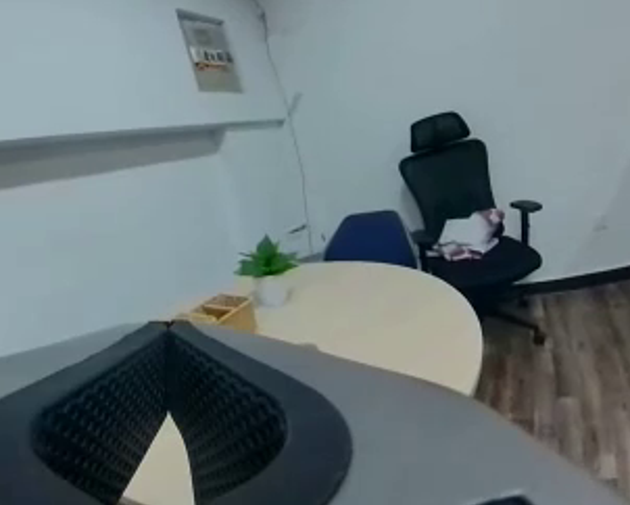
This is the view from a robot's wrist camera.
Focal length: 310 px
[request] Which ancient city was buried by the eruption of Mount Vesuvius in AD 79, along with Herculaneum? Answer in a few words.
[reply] Pompeii
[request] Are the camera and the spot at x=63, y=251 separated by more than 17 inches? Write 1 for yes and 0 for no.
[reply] 1
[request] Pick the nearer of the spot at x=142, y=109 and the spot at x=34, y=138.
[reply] The spot at x=34, y=138.
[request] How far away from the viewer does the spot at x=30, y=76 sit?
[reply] Roughly 27 inches.
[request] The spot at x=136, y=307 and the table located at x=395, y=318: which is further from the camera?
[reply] The spot at x=136, y=307.
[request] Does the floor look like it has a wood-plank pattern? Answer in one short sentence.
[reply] Yes, the floor has a wood-plank pattern.
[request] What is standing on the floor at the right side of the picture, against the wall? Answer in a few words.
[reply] A black office chair
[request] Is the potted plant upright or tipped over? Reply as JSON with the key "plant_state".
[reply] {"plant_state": "upright"}
